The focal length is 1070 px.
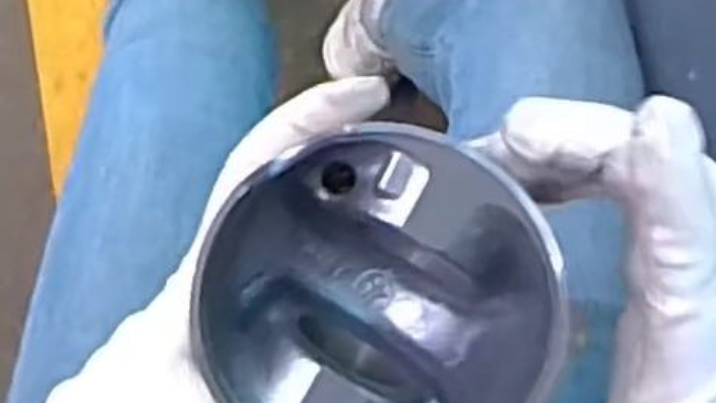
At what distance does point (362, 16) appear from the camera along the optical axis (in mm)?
1010

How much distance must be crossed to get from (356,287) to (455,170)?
0.066 meters

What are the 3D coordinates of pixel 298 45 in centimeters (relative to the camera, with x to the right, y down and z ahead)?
(-6.4, -16.9, 115.1)

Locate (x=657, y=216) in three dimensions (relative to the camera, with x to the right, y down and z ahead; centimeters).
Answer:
(6.9, 0.3, 25.0)

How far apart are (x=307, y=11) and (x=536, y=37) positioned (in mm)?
570

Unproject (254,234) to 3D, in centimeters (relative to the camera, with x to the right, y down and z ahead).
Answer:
(-2.7, 0.9, 28.4)

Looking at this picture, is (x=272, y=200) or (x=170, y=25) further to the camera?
(x=170, y=25)

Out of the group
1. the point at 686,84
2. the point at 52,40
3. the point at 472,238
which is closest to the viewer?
the point at 472,238

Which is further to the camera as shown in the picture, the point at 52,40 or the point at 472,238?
the point at 52,40

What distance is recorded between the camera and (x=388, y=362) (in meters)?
0.292

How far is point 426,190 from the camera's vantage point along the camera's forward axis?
261 millimetres

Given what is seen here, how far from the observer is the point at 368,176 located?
0.269 meters

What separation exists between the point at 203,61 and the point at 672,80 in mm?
270

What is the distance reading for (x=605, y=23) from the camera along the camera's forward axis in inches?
24.29

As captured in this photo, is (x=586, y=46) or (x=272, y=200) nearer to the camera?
(x=272, y=200)

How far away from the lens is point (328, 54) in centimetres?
107.2

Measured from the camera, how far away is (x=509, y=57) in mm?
611

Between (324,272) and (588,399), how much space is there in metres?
0.086

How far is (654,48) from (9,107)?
775 millimetres

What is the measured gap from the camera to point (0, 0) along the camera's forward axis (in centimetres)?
113.8

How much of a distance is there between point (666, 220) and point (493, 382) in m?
0.071

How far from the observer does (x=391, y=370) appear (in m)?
0.290

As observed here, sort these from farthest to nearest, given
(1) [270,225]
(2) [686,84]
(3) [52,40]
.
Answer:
(3) [52,40] → (2) [686,84] → (1) [270,225]
